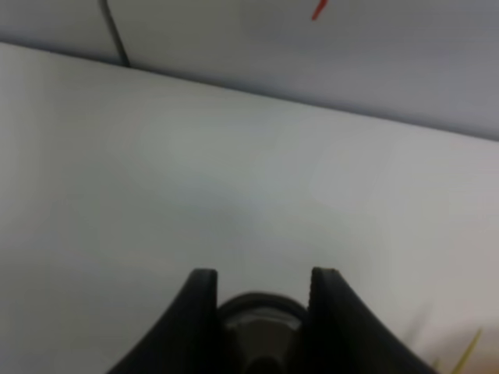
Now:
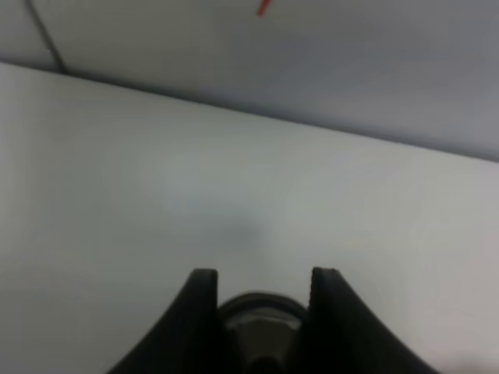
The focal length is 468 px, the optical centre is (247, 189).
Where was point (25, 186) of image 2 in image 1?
[92, 166]
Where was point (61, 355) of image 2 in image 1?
[129, 310]
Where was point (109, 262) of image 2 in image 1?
[166, 232]
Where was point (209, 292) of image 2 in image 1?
on the gripper
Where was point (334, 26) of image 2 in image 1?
[367, 28]
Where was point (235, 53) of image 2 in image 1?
[276, 50]
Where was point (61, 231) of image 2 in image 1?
[124, 206]
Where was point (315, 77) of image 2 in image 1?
[346, 71]
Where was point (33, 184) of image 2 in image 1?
[99, 164]
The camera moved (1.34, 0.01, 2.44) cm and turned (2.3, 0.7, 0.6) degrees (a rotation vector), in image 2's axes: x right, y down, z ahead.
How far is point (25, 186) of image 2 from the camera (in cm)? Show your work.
Match in image 1: (92, 166)
Lens distortion: small
Without the rotation = (92, 166) rotated by (-2.3, -0.7, -0.6) degrees = (86, 186)
Disparity in x = 86 - 25 = 61 px
Pixels from centre = 86 - 247 = -161 px
Depth = (focal length * move right - pixels from centre * move ahead) / disparity = (468 * 1.34 - (-161) * 2.44) / 61 = (627.12 - (-392.84)) / 61 = 1019.96 / 61 = 16.7 cm
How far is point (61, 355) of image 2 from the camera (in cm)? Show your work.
Match in image 1: (129, 310)
Lens distortion: small
Without the rotation = (129, 310) rotated by (-2.3, -0.7, -0.6) degrees = (123, 332)
Disparity in x = 123 - 61 = 62 px
Pixels from centre = 123 - 247 = -124 px
Depth = (focal length * move right - pixels from centre * move ahead) / disparity = (468 * 1.34 - (-124) * 2.44) / 62 = (627.12 - (-302.56)) / 62 = 929.68 / 62 = 15.0 cm
